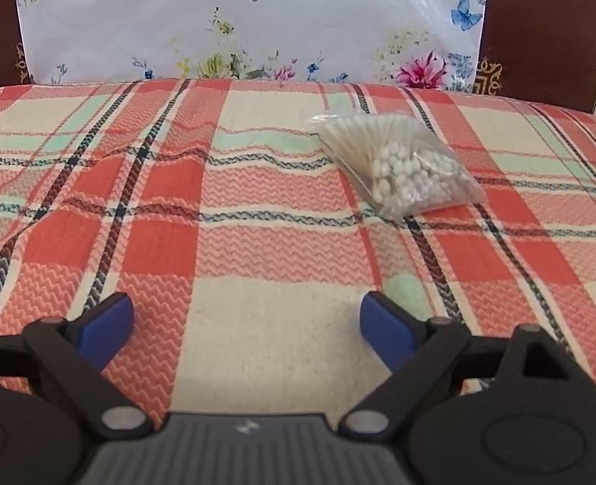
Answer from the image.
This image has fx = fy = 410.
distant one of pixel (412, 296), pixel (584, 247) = Pixel (584, 247)
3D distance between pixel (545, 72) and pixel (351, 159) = 336 mm
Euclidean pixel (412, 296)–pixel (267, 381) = 68 mm
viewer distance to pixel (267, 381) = 129 mm
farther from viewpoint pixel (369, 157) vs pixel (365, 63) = Pixel (365, 63)
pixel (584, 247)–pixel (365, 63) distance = 261 mm
